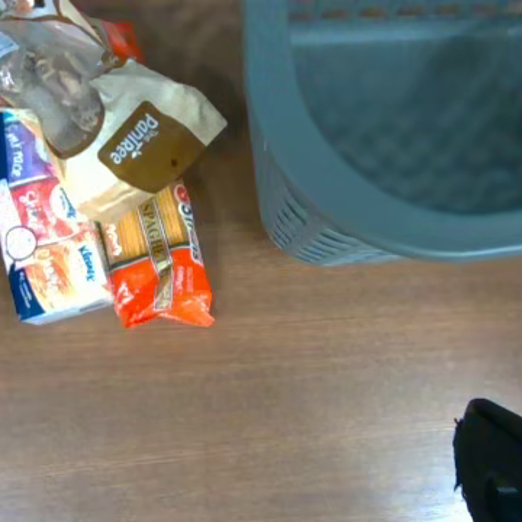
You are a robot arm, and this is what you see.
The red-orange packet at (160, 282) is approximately 3 inches in width.
